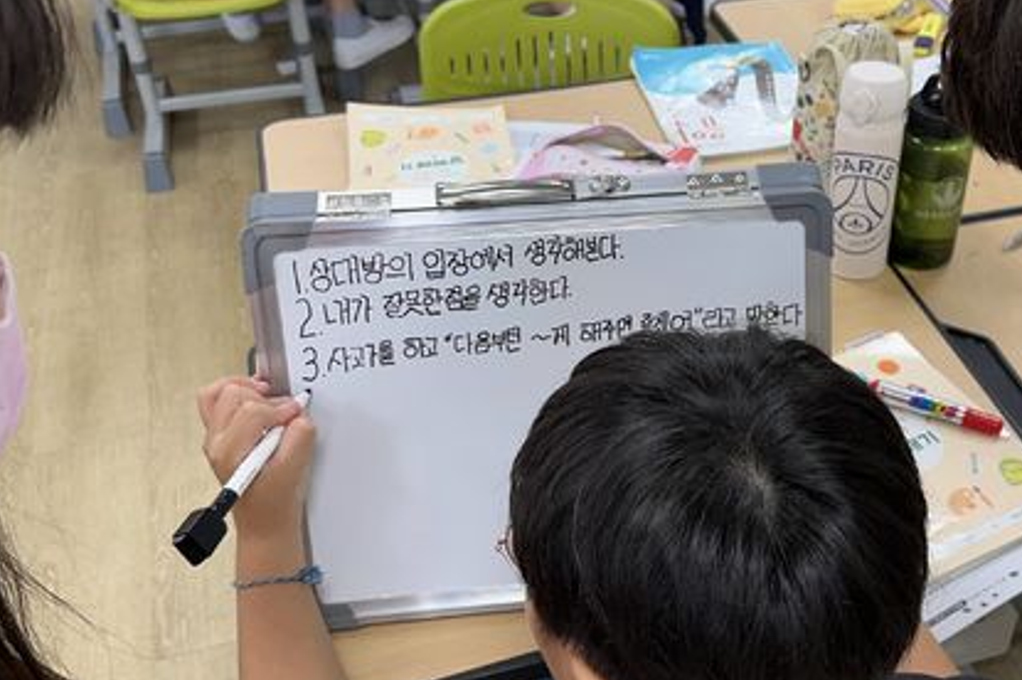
What's the depth to the green water bottle, in m? A rough figure will do.
=> 1.5
Report the depth value at the notebook at (x=966, y=466). (in m) A rough figure will do.
=> 1.3
The red marker at (x=937, y=407) — depth, in m? A rough figure will do.
=> 1.3
Could you tell me how far apart the notebook at (x=966, y=466) and the green water bottle at (x=929, y=183) really are, in m? A rough figure will do.
=> 0.3
Is the surface at (x=912, y=188) more in the foreground than the surface at (x=754, y=267)? Reply YES or NO.
=> NO
is the camera less than 0.5m away from the surface at (x=264, y=459)
Reply YES or NO.
=> NO
How far away from the viewer does the surface at (x=291, y=486) sit, in m? A rough figure will do.
=> 1.1
